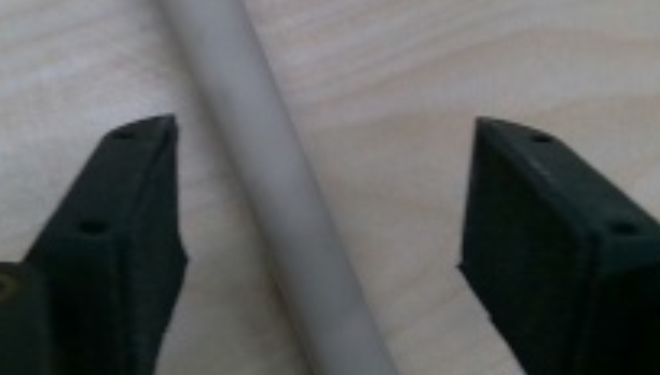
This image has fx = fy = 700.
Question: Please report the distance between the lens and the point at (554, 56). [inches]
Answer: 5.9 inches.

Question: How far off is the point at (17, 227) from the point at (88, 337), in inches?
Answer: 2.6 inches.

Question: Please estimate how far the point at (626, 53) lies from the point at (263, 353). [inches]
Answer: 3.8 inches.

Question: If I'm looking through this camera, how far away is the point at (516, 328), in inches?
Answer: 3.7 inches.

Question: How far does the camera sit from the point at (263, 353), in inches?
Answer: 5.2 inches.

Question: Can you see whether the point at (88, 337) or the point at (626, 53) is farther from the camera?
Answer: The point at (626, 53).

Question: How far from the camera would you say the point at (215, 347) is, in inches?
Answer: 5.2 inches.

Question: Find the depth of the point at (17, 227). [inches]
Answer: 5.2 inches.

